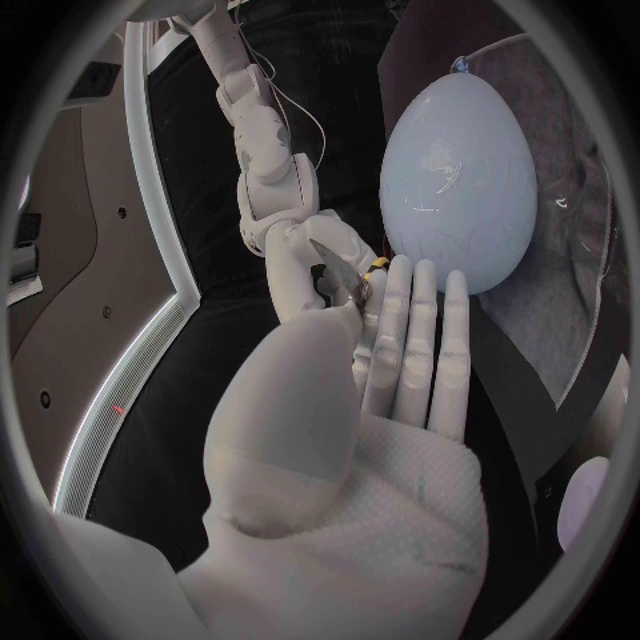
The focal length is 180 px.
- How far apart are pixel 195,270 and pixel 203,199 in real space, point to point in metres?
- 0.526 meters
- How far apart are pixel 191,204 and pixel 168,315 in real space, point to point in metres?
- 0.732 meters
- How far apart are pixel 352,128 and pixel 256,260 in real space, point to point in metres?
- 1.006 meters
